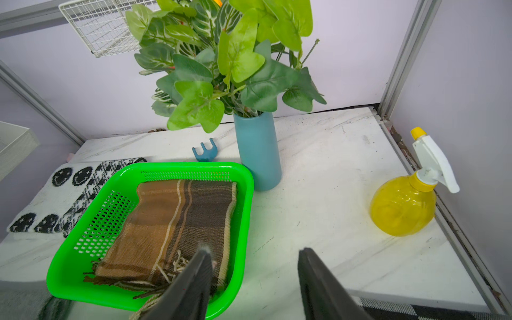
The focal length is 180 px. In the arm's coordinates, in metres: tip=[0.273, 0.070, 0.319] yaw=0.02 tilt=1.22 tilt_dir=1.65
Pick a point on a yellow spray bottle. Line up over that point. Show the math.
Yellow spray bottle: pixel (402, 207)
Where the gripper would land: (284, 314)
Offset right in the image ≈ 0.223 m
Offset up in the image ≈ 0.128 m
Image right, in the arm's axes = (cos(yaw), sin(yaw)) = (cos(0.02), sin(0.02)) = (1.000, 0.020)
Image up, in the arm's axes = (-sin(yaw), cos(yaw)) = (-0.020, 1.000)
Move = offset right * image right + offset up * image up = 0.223 * (1.000, 0.020) + 0.128 * (-0.020, 1.000) = (0.220, 0.132) m
New position = tip + move = (0.273, 0.070) + (0.220, 0.132) = (0.493, 0.202) m
Length of the move = sqrt(0.220^2 + 0.132^2) = 0.257 m
Already lined up (within 0.02 m)? 0.257 >= 0.02, so no
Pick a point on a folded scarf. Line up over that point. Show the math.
Folded scarf: pixel (176, 222)
Where the gripper would land: (284, 314)
Offset right in the image ≈ -0.219 m
Offset up in the image ≈ 0.147 m
Image right, in the arm's axes = (cos(yaw), sin(yaw)) = (cos(0.02), sin(0.02)) = (1.000, 0.020)
Image up, in the arm's axes = (-sin(yaw), cos(yaw)) = (-0.020, 1.000)
Move = offset right * image right + offset up * image up = -0.219 * (1.000, 0.020) + 0.147 * (-0.020, 1.000) = (-0.222, 0.143) m
New position = tip + move = (0.273, 0.070) + (-0.222, 0.143) = (0.051, 0.213) m
Length of the move = sqrt((-0.222)^2 + 0.143^2) = 0.264 m
Already lined up (within 0.02 m)? 0.264 >= 0.02, so no
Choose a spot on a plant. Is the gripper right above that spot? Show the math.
Plant: pixel (248, 59)
Where the gripper would land: (284, 314)
Offset right in the image ≈ -0.001 m
Offset up in the image ≈ 0.169 m
Image right, in the arm's axes = (cos(yaw), sin(yaw)) = (cos(0.02), sin(0.02)) = (1.000, 0.020)
Image up, in the arm's axes = (-sin(yaw), cos(yaw)) = (-0.020, 1.000)
Move = offset right * image right + offset up * image up = -0.001 * (1.000, 0.020) + 0.169 * (-0.020, 1.000) = (-0.004, 0.169) m
New position = tip + move = (0.273, 0.070) + (-0.004, 0.169) = (0.269, 0.239) m
Length of the move = sqrt((-0.004)^2 + 0.169^2) = 0.169 m
Lined up (within 0.02 m)? 0.169 >= 0.02, so no
